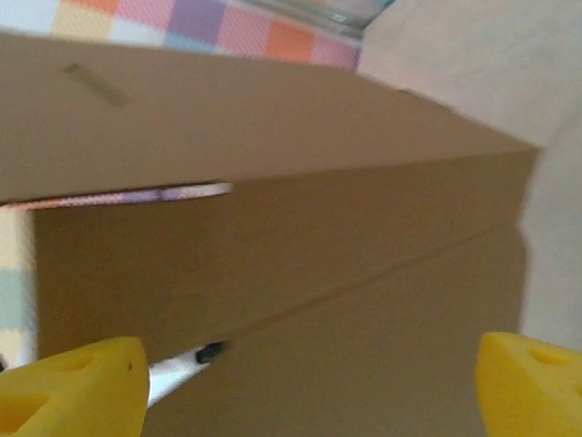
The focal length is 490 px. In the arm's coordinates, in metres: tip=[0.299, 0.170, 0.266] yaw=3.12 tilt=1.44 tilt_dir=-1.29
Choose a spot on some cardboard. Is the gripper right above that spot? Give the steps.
Cardboard: at (359, 257)
Spot straight below the gripper: right of the image
Gap right in the image ≈ -0.027 m
Gap up in the image ≈ 0.049 m
Image right, in the arm's axes = (cos(yaw), sin(yaw)) = (cos(3.12), sin(3.12)) = (-1.000, 0.022)
Image up, in the arm's axes = (-sin(yaw), cos(yaw)) = (-0.022, -1.000)
Move = gap right × image right + gap up × image up = -0.027 × (-1.000, 0.022) + 0.049 × (-0.022, -1.000) = (0.026, -0.050) m
New position = tip + move = (0.299, 0.170) + (0.026, -0.050) = (0.325, 0.120) m
Length of the move = √(0.026² + (-0.050)²) = 0.056 m
Lined up (within 0.02 m)? 0.056 ≥ 0.02, so no
